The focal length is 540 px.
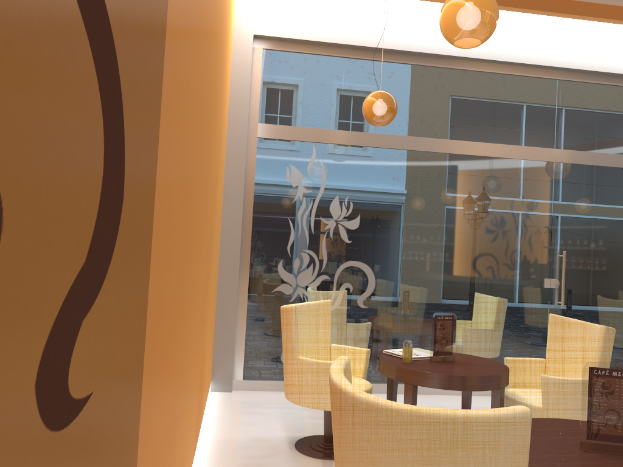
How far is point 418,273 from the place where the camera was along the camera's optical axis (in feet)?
18.2

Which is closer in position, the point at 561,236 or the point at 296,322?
the point at 296,322

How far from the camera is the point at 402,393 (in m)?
5.48

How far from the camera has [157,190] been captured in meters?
1.27

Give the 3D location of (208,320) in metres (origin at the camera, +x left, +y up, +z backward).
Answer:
(0.75, -0.64, -3.94)

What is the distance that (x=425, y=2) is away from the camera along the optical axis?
5260 millimetres

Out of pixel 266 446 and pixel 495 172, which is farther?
pixel 495 172

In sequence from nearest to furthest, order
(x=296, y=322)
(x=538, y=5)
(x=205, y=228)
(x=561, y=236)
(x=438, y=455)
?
(x=438, y=455) < (x=205, y=228) < (x=296, y=322) < (x=538, y=5) < (x=561, y=236)

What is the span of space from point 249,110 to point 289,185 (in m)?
0.84

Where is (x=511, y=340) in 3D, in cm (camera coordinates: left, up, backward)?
(-210, -113, -566)

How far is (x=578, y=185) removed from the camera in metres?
5.82

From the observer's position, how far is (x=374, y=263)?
549 centimetres

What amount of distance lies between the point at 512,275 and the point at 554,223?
736 mm

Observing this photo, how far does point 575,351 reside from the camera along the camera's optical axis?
394 centimetres

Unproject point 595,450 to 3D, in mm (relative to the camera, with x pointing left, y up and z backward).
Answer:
(-1081, -825, -2051)

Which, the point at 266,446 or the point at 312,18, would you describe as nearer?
the point at 266,446

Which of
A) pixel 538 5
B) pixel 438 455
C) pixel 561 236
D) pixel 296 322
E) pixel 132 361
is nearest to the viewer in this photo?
pixel 132 361

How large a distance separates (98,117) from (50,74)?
0.18m

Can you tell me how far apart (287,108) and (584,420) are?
410 centimetres

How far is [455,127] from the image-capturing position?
5.65m

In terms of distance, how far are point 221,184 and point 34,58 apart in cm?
424

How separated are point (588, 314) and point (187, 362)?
16.1 feet

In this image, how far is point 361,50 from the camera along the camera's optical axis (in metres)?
5.54
